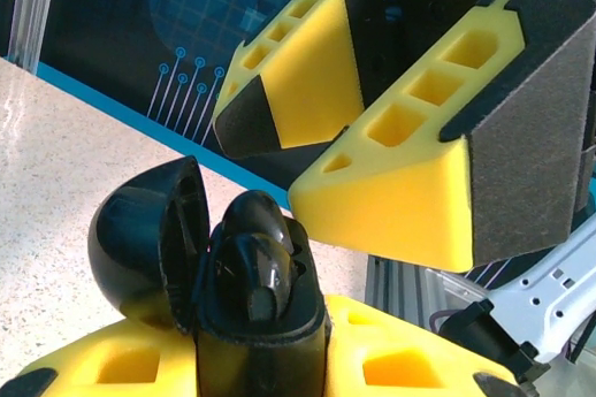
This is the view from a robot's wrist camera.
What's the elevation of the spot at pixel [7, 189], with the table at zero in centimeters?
0.0 cm
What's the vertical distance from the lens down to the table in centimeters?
36.6 cm
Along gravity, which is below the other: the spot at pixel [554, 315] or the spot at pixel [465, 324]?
the spot at pixel [465, 324]
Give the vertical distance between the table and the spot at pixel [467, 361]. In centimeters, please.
32.5 cm
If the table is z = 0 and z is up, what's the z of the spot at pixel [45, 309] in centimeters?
0.0 cm
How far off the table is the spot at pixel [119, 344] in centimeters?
30.3 cm
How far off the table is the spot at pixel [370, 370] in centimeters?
31.6 cm
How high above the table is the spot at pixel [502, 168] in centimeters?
34.3 cm
